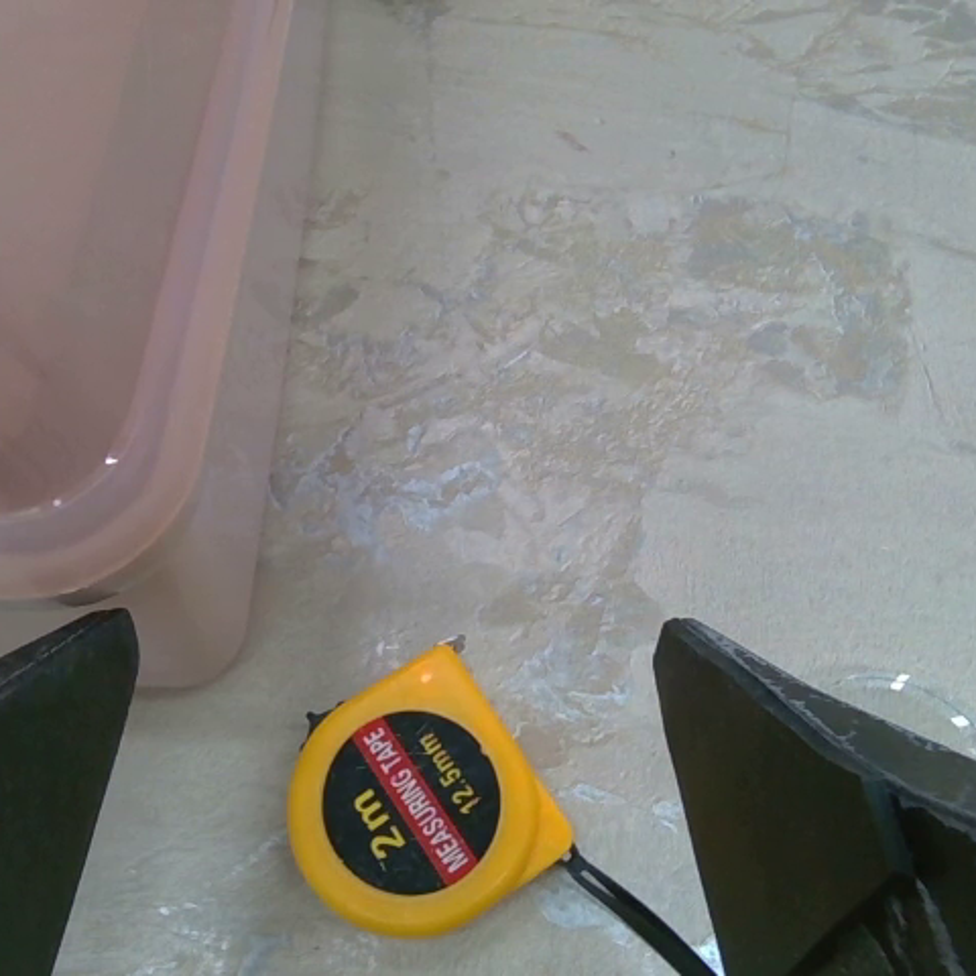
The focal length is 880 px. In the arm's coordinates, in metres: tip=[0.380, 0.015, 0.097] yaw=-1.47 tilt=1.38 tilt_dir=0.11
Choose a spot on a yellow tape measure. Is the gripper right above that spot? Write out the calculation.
Yellow tape measure: pixel (428, 824)
Spot straight below the gripper: (413, 739)
Gap right in the picture ≈ 0.003 m
Gap up in the picture ≈ -0.019 m
Picture right, in the arm's axes = (cos(yaw), sin(yaw)) = (cos(-1.47), sin(-1.47)) = (0.101, -0.995)
Picture up, in the arm's axes = (-sin(yaw), cos(yaw)) = (0.995, 0.101)
Move = gap right × picture right + gap up × picture up = 0.003 × (0.101, -0.995) + (-0.019) × (0.995, 0.101) = (-0.019, -0.005) m
Target = tip + move = (0.380, 0.015) + (-0.019, -0.005) = (0.361, 0.010) m
Distance to move = √((-0.019)² + (-0.005)²) = 0.01965 m
Lined up (within 0.02 m)? 0.01965 < 0.02, so yes
